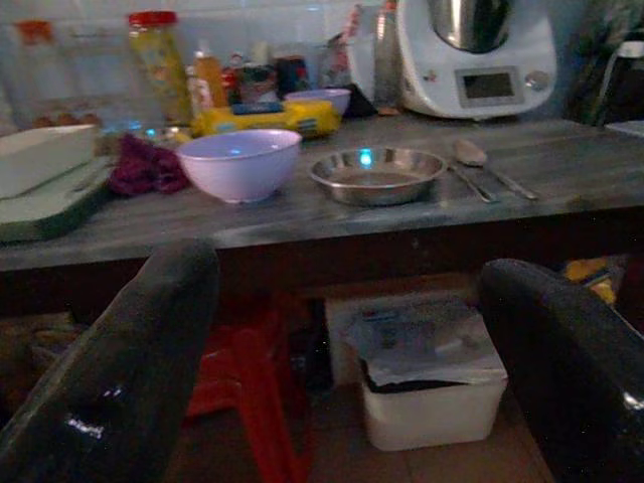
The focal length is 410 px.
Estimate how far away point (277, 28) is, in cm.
94.2
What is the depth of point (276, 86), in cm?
90.1
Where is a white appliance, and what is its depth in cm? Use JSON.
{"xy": [476, 55], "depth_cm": 78.2}
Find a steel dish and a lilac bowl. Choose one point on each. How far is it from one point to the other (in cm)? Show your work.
Steel dish: pixel (376, 174), depth: about 51.0 cm
Lilac bowl: pixel (238, 162), depth: about 41.5 cm
Difference across the image: about 15.2 cm
Depth difference = 51.0 - 41.5 = 9.5 cm
Straight-line distance = sqrt(difference across the image^2 + depth difference^2) = sqrt(15.2^2 + 9.5^2) = 17.9 cm
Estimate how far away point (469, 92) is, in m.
0.759
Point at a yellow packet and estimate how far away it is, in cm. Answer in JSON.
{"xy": [267, 117], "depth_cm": 69.1}
